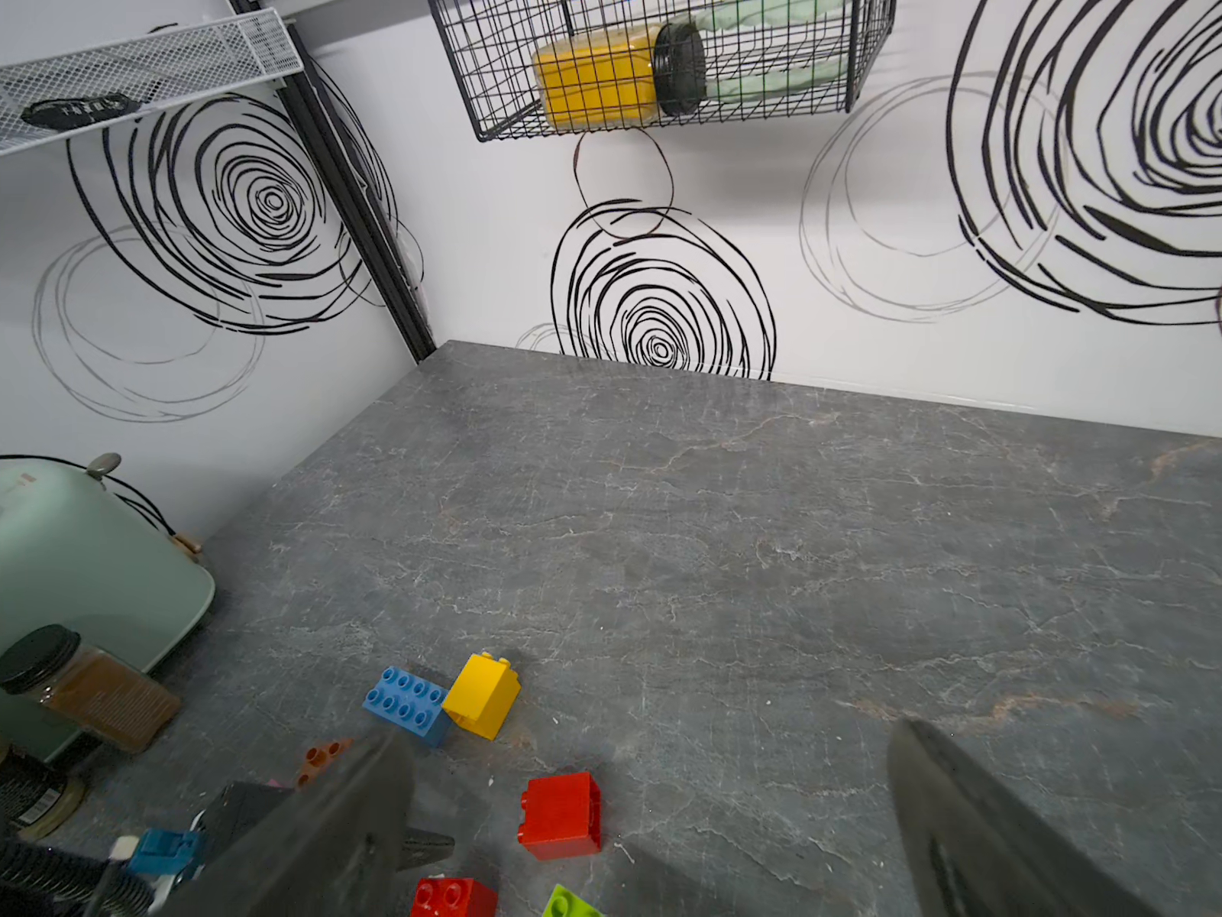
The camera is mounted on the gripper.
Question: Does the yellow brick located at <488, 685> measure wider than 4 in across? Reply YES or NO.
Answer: NO.

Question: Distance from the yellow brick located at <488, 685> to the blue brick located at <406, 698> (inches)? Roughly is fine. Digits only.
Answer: 3

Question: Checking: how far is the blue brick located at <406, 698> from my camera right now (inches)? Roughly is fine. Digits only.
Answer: 15

